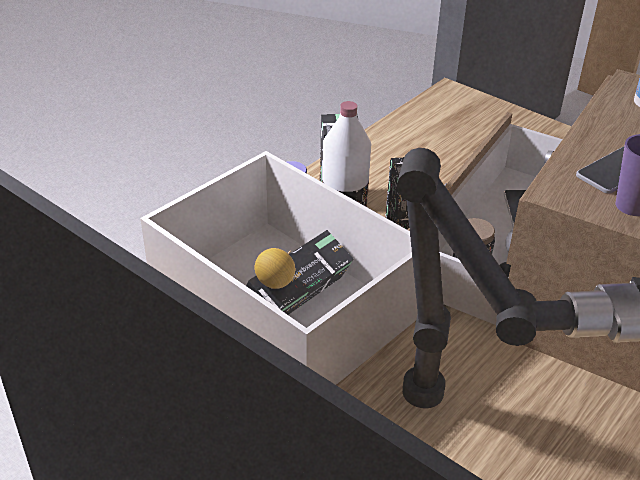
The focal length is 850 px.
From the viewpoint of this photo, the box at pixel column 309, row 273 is 151 centimeters away.
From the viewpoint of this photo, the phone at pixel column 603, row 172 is 138 centimeters away.
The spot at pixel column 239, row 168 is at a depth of 160 centimeters.
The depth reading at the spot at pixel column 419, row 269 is 122 centimeters.
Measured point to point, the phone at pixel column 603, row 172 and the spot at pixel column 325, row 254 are 50 centimeters apart.
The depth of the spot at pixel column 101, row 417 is 123 centimeters.
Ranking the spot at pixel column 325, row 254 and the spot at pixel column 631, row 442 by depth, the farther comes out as the spot at pixel column 325, row 254.
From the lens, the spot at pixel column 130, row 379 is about 110 centimeters away.
